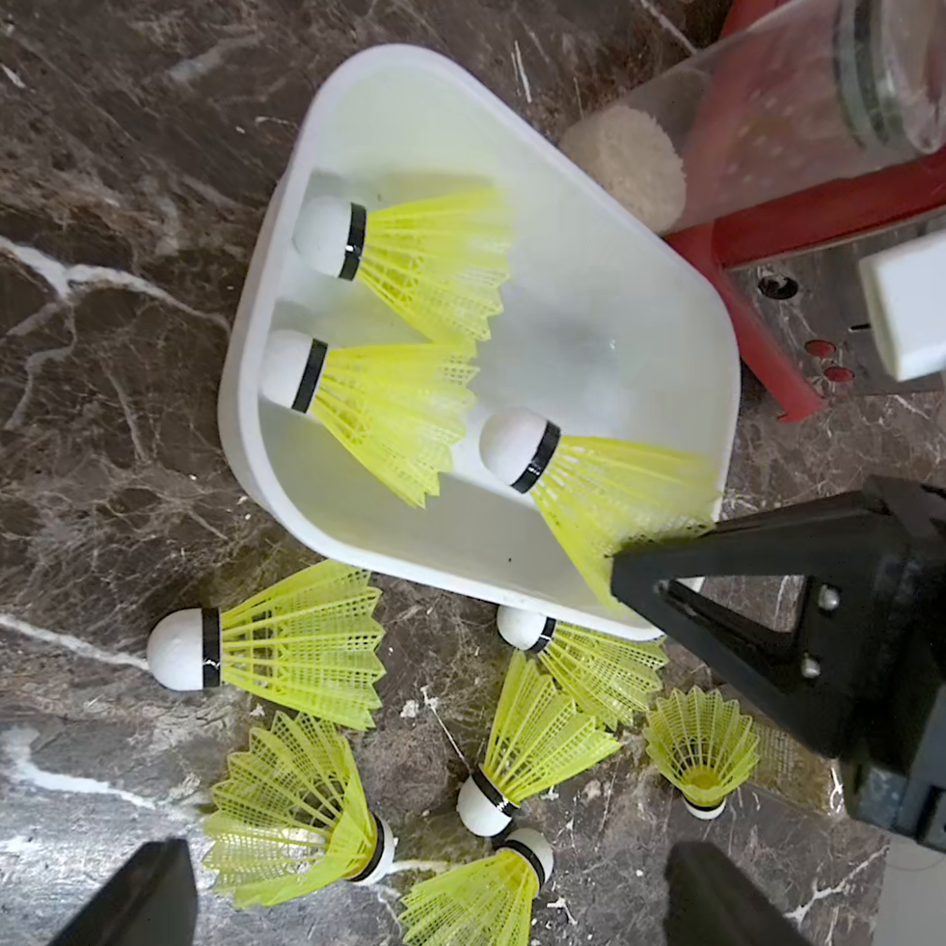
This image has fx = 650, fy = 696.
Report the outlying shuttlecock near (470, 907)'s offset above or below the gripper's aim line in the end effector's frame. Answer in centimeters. 20.2 cm down
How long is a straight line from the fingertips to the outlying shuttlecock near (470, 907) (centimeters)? about 23.8 cm
